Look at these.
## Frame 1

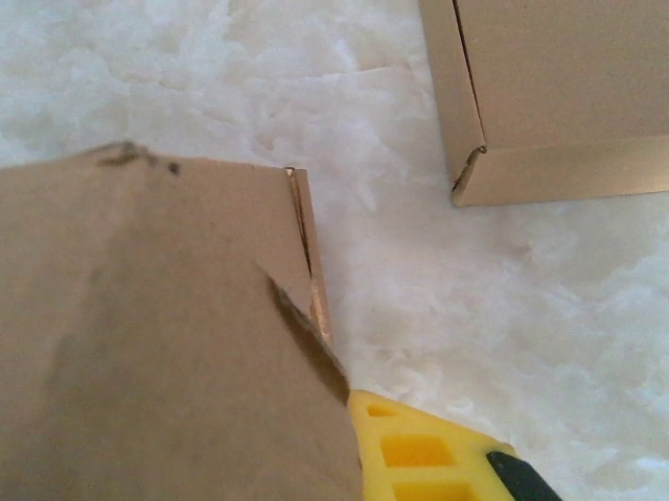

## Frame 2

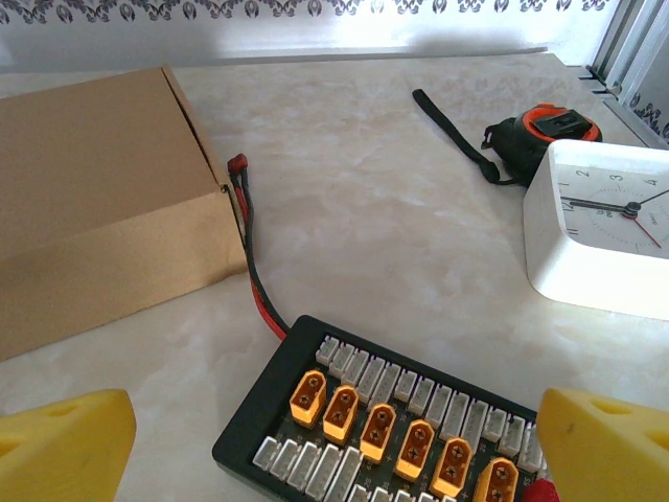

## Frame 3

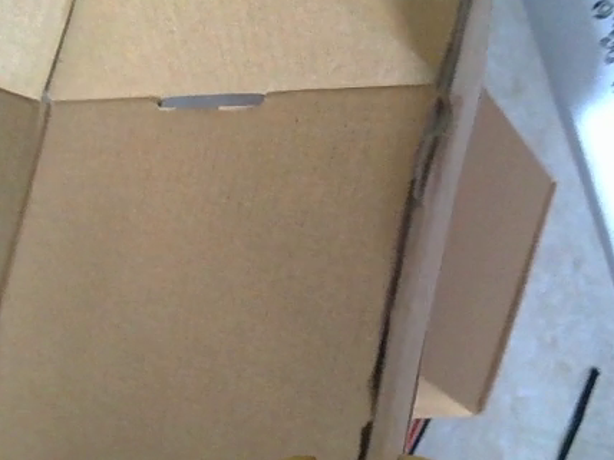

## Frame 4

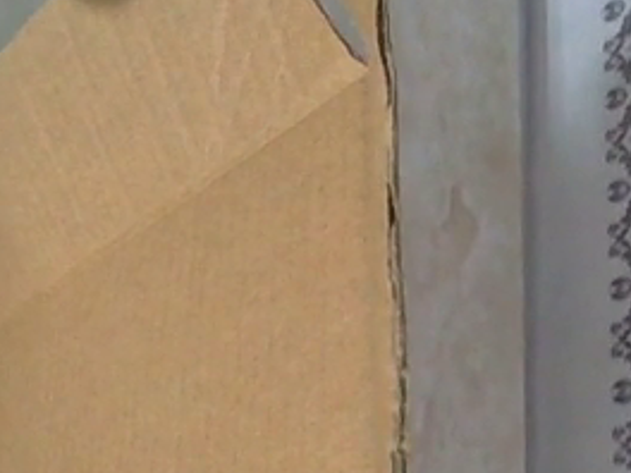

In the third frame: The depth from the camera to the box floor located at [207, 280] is 14.2 centimetres.
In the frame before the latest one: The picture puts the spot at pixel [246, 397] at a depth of 12.8 centimetres.
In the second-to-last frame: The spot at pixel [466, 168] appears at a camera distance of 28.3 centimetres.
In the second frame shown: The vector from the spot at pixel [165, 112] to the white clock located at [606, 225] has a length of 24.5 centimetres.
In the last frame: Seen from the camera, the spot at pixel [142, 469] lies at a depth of 17.2 centimetres.
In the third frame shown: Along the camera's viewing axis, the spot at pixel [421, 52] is 12.2 centimetres out.
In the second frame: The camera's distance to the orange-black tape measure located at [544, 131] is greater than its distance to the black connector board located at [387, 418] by 10.5 centimetres.
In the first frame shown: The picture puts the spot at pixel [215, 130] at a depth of 24.4 centimetres.
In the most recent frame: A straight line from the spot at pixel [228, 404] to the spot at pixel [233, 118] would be 5.0 centimetres long.
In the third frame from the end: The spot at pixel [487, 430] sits 14.3 centimetres from the camera.
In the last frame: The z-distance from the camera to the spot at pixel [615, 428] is 49.4 centimetres.
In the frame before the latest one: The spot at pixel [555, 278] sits 42.5 centimetres from the camera.
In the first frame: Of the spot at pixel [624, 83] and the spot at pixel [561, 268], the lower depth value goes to the spot at pixel [624, 83].
